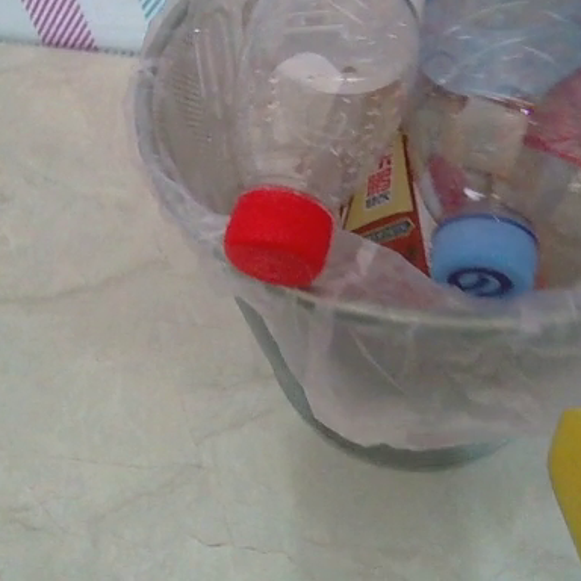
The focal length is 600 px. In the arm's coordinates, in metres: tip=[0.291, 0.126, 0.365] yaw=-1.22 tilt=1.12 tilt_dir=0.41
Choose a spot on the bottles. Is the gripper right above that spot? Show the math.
Bottles: at (348, 82)
Spot straight below the gripper: below the picture
Offset right in the picture ≈ 0.029 m
Offset up in the picture ≈ 0.123 m
Picture right, in the arm's axes = (cos(yaw), sin(yaw)) = (cos(-1.22), sin(-1.22)) = (0.344, -0.939)
Picture up, in the arm's axes = (-sin(yaw), cos(yaw)) = (0.939, 0.344)
Move = offset right · picture right + offset up · picture up = 0.029 · (0.344, -0.939) + 0.123 · (0.939, 0.344) = (0.125, 0.015) m
Target = tip + move = (0.291, 0.126) + (0.125, 0.015) = (0.416, 0.141) m
Length of the move = √(0.125² + 0.015²) = 0.126 m
Lined up (within 0.02 m)? 0.126 ≥ 0.02, so no
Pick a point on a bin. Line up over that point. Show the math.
Bin: at (416, 369)
Spot straight below the gripper: below the picture
Offset right in the picture ≈ 0.040 m
Offset up in the picture ≈ 0.045 m
Picture right, in the arm's axes = (cos(yaw), sin(yaw)) = (cos(-1.22), sin(-1.22)) = (0.344, -0.939)
Picture up, in the arm's axes = (-sin(yaw), cos(yaw)) = (0.939, 0.344)
Move = offset right · picture right + offset up · picture up = 0.040 · (0.344, -0.939) + 0.045 · (0.939, 0.344) = (0.056, -0.022) m
Target = tip + move = (0.291, 0.126) + (0.056, -0.022) = (0.347, 0.104) m
Length of the move = √(0.056² + (-0.022)²) = 0.060 m
Lined up before moving (within 0.02 m)? 0.060 ≥ 0.02, so no
